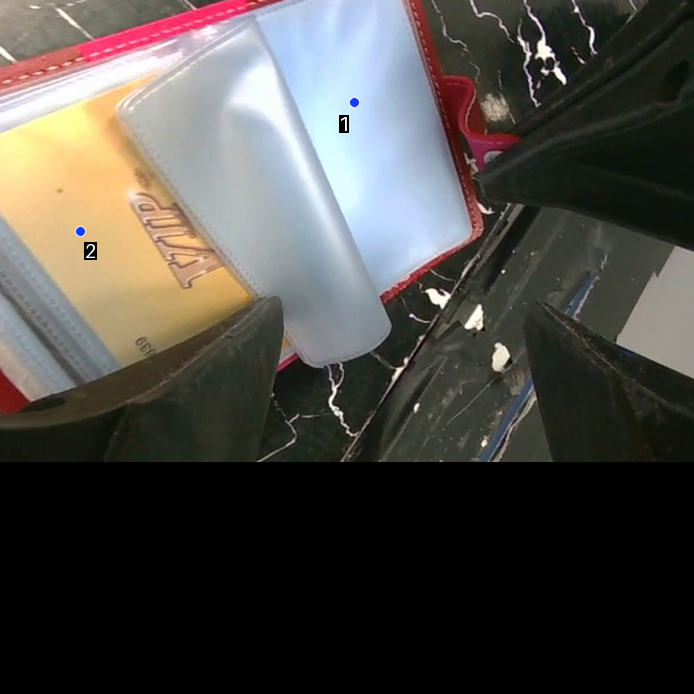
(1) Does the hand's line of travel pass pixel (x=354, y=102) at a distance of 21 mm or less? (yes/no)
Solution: No.
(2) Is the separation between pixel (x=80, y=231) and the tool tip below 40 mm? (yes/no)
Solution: No.
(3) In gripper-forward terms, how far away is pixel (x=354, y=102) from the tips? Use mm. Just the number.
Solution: 50
